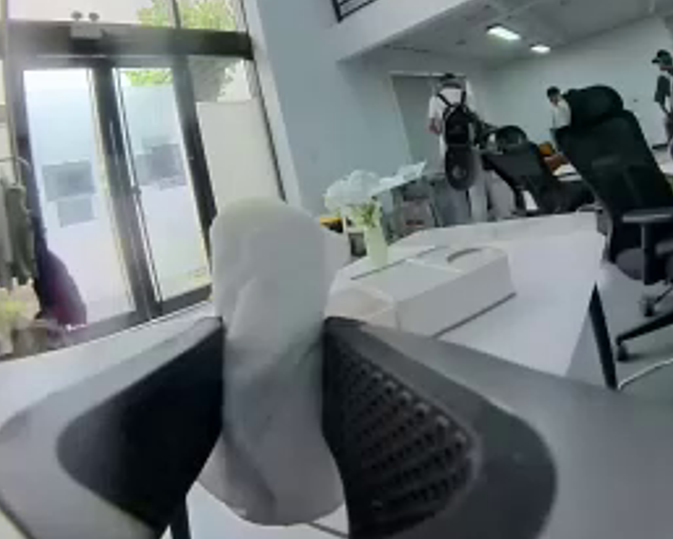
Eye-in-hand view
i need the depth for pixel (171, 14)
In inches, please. About 120.6 inches
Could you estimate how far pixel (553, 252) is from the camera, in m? About 0.941 metres
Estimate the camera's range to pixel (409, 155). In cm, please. About 566.6 centimetres
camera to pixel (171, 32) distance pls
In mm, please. About 3066 millimetres
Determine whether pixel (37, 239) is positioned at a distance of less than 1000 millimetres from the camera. No
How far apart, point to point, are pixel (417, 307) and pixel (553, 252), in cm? About 47.9 centimetres
